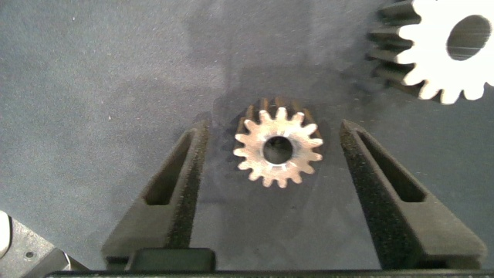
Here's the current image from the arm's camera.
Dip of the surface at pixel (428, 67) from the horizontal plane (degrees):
2
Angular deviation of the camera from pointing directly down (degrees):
23
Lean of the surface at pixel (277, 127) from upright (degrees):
87
